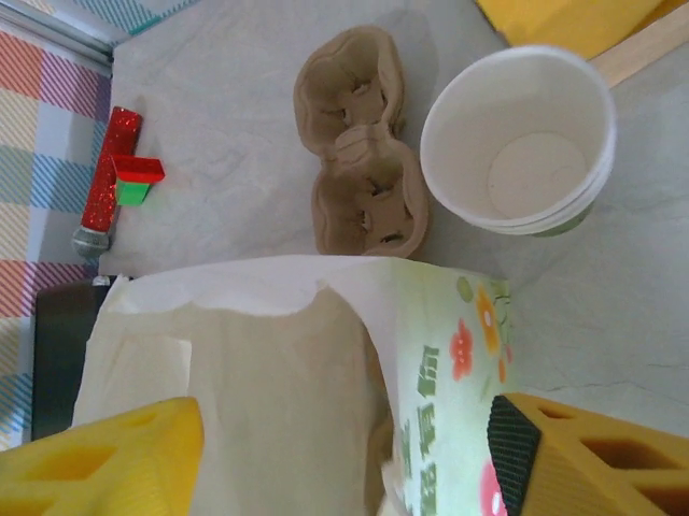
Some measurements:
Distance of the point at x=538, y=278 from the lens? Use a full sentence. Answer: In this image, the depth of the point at x=538, y=278 is roughly 320 millimetres.
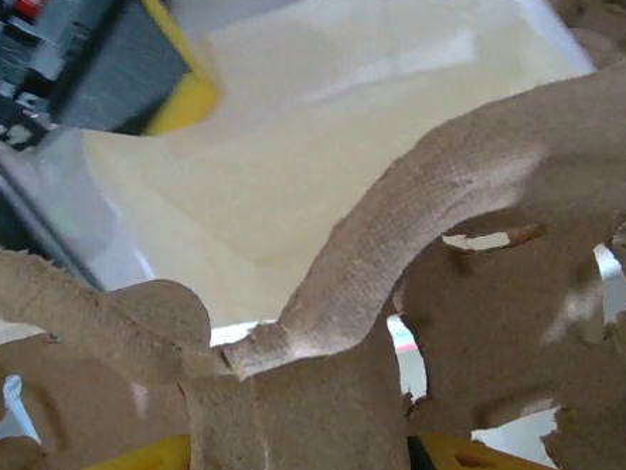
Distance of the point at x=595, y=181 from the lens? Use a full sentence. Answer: In this image, the depth of the point at x=595, y=181 is roughly 79 millimetres.
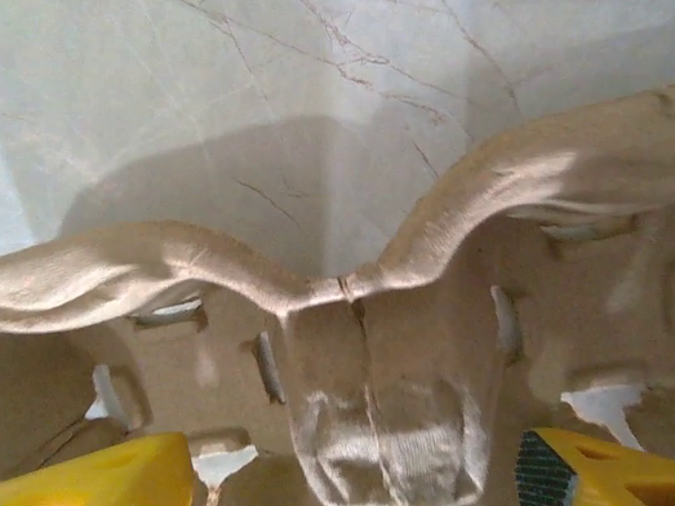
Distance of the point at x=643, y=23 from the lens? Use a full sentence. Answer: In this image, the depth of the point at x=643, y=23 is roughly 107 millimetres.
